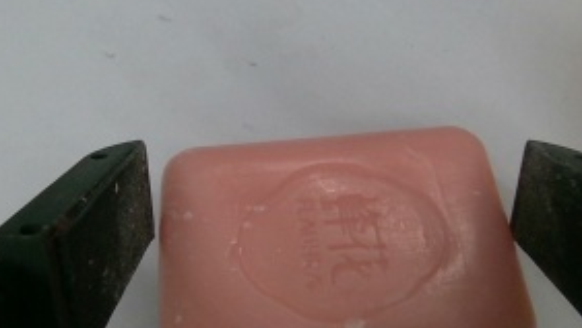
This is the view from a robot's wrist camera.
Say the depth of pixel (397,159).
Options: 17.7 inches | 4.0 inches | 8.4 inches | 37.3 inches
Answer: 4.0 inches
Which is closer to where the photo was taken from, the pink soap bar at pixel (343,250) or pixel (529,120)?
Options: pixel (529,120) | the pink soap bar at pixel (343,250)
Answer: the pink soap bar at pixel (343,250)
How far would I have to move to get from the pink soap bar at pixel (343,250) to pixel (417,79) in a straight line?
Options: 5.6 inches | 3.0 inches
Answer: 3.0 inches
What's the depth of pixel (339,73) in this frame?
Options: 0.9 inches | 1.7 inches | 3.1 inches | 5.7 inches
Answer: 5.7 inches
Between pixel (29,182) and pixel (87,124), what's the distance, in inches?
Answer: 0.9 inches
